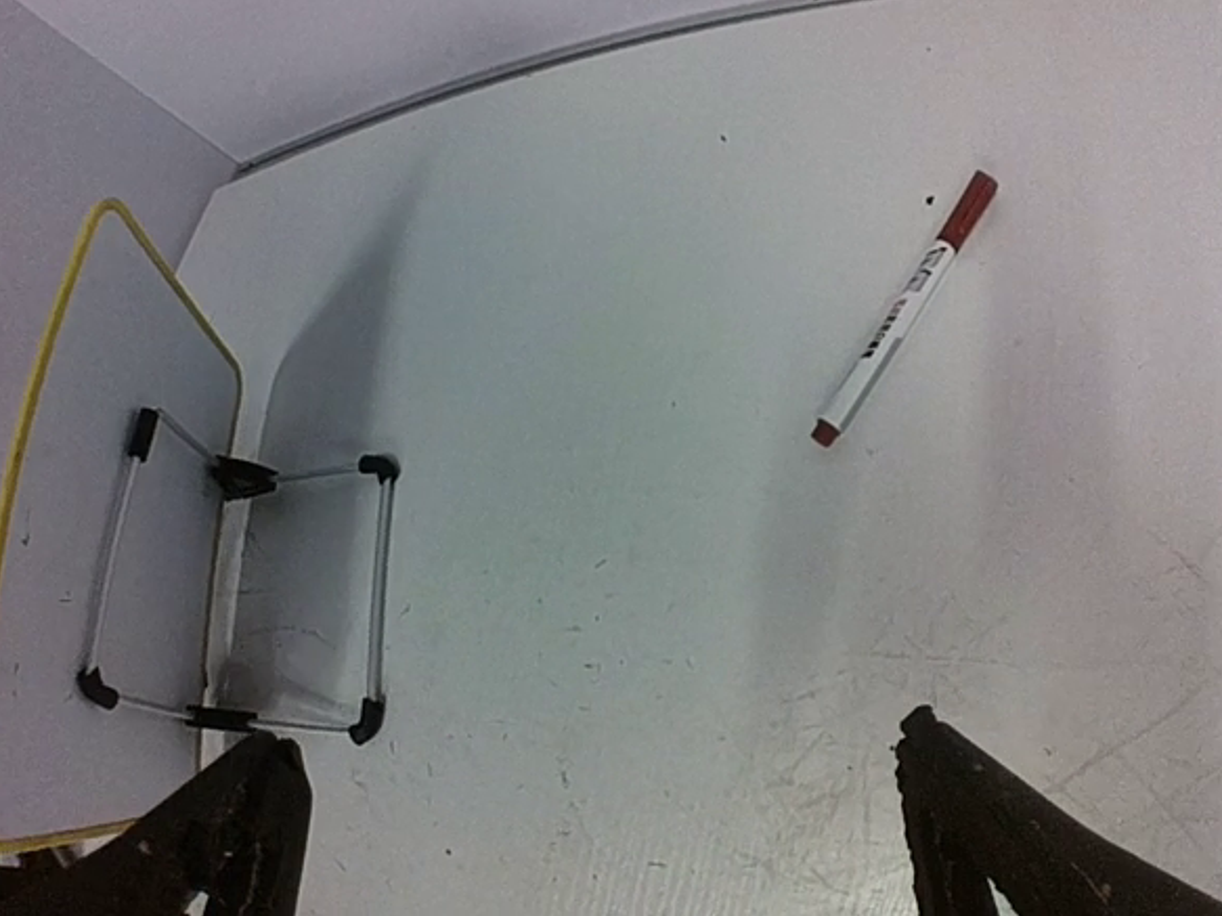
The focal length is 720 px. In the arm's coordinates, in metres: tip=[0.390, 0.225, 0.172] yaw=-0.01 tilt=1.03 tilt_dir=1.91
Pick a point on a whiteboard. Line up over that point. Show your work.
Whiteboard: pixel (76, 759)
Spot straight below the gripper: (841, 753)
Gap right in the image ≈ -0.318 m
Gap up in the image ≈ -0.024 m
Image right, in the arm's axes = (cos(yaw), sin(yaw)) = (cos(-0.01), sin(-0.01)) = (1.000, -0.010)
Image up, in the arm's axes = (-sin(yaw), cos(yaw)) = (0.010, 1.000)
Move = gap right × image right + gap up × image up = -0.318 × (1.000, -0.010) + (-0.024) × (0.010, 1.000) = (-0.318, -0.021) m
New position = tip + move = (0.390, 0.225) + (-0.318, -0.021) = (0.072, 0.204) m
Length of the move = √((-0.318)² + (-0.021)²) = 0.319 m
Lined up before the move (within 0.02 m)? 0.319 ≥ 0.02, so no
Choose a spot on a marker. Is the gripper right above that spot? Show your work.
Marker: pixel (835, 416)
Spot straight below the gripper: (841, 753)
Gap right in the image ≈ 0.015 m
Gap up in the image ≈ 0.126 m
Image right, in the arm's axes = (cos(yaw), sin(yaw)) = (cos(-0.01), sin(-0.01)) = (1.000, -0.010)
Image up, in the arm's axes = (-sin(yaw), cos(yaw)) = (0.010, 1.000)
Move = gap right × image right + gap up × image up = 0.015 × (1.000, -0.010) + 0.126 × (0.010, 1.000) = (0.016, 0.126) m
New position = tip + move = (0.390, 0.225) + (0.016, 0.126) = (0.406, 0.351) m
Length of the move = √(0.016² + 0.126²) = 0.127 m
Lined up (within 0.02 m)? 0.127 ≥ 0.02, so no
